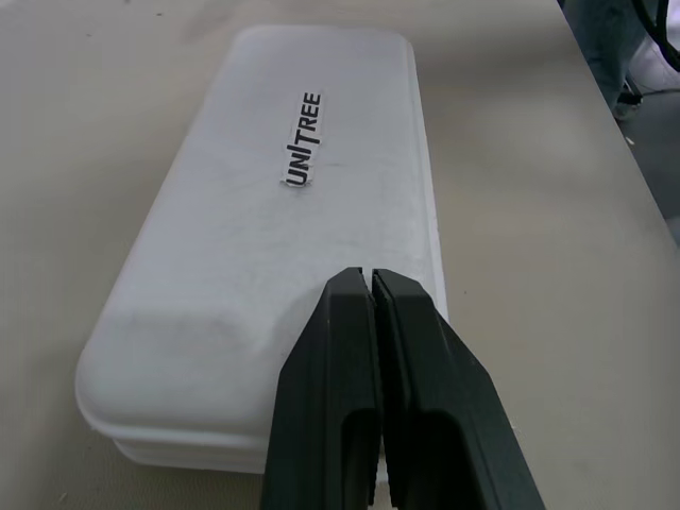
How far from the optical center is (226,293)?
0.332ft

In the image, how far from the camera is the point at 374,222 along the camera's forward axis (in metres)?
0.115

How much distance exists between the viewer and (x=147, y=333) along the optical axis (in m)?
0.093

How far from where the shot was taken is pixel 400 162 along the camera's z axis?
12.9 centimetres

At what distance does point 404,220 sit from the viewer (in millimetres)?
116

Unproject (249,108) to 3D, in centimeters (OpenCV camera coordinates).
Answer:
(-3.0, -4.9, 13.7)

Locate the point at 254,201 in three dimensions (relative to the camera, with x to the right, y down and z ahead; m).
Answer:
(-0.024, -0.016, 0.119)

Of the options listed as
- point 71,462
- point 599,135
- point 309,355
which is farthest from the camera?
point 599,135

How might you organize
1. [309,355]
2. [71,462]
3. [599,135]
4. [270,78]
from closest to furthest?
[309,355], [71,462], [270,78], [599,135]

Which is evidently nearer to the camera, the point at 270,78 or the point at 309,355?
the point at 309,355

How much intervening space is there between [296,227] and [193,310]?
3.5 centimetres

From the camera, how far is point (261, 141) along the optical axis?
0.432 ft

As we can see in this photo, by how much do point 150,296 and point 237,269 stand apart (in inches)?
0.84

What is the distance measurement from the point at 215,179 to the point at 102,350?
5.6 cm

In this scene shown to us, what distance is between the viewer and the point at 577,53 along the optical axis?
27.1 cm

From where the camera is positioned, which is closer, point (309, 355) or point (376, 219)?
point (309, 355)

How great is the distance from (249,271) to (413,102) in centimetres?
8.6

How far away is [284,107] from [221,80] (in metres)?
0.029

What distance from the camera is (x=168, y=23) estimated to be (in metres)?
0.275

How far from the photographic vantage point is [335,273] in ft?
0.344

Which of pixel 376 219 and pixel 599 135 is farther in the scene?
pixel 599 135

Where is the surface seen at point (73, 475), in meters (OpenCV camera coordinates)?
(-0.069, 0.057, 0.107)

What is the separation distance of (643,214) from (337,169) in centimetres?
14.2
